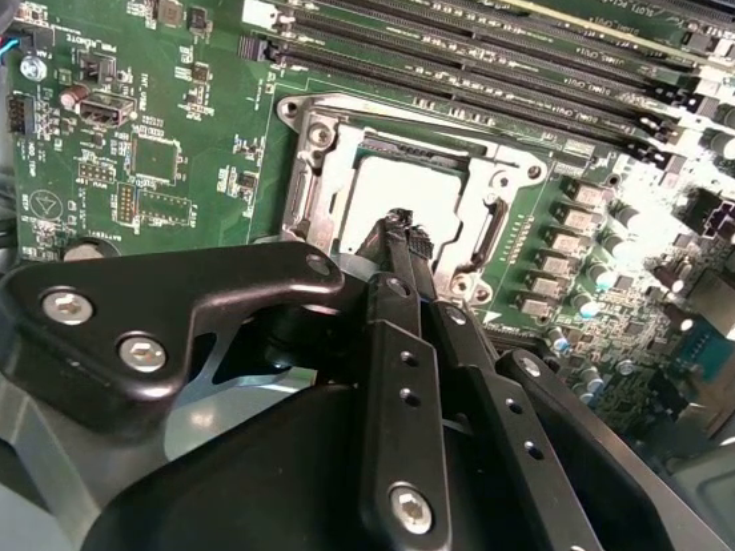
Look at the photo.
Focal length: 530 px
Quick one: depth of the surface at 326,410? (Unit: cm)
Estimated at 8.4 cm.
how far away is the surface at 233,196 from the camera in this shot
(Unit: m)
Its depth is about 0.201 m.
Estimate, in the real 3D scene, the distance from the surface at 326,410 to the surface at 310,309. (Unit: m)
It's about 0.029 m.
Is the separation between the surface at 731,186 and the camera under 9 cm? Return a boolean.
False
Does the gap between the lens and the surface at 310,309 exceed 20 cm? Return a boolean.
False
